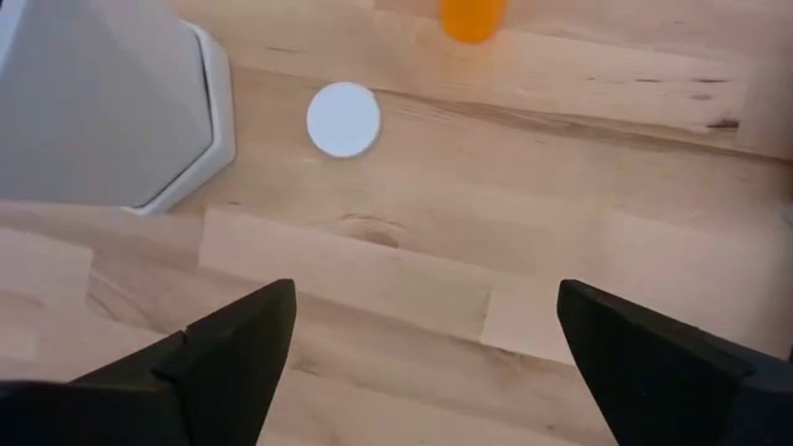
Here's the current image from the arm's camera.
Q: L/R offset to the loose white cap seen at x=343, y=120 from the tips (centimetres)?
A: 4.2 cm to the left.
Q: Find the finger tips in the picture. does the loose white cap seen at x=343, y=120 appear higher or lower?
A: Higher.
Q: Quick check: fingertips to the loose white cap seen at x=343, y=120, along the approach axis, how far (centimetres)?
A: 15.7 cm.
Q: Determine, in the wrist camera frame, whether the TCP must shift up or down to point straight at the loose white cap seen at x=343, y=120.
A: Up.
